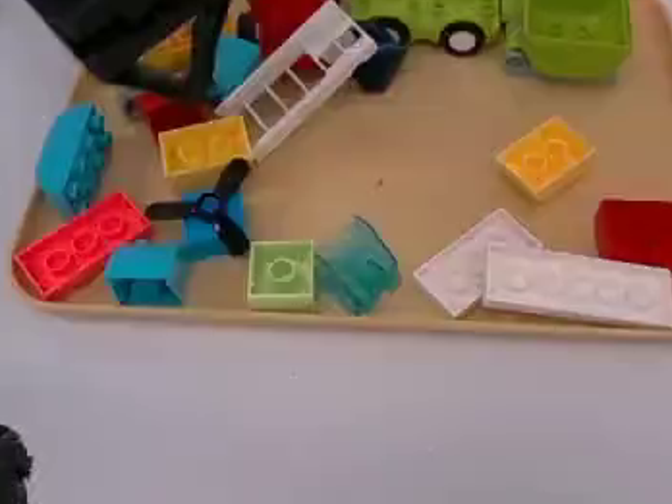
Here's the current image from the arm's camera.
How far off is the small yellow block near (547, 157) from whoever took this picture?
0.426 metres.
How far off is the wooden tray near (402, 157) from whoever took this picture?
0.449 metres.
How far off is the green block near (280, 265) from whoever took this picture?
0.383 metres.
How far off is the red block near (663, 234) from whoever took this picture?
0.393 metres.
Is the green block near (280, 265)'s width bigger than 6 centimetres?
No.
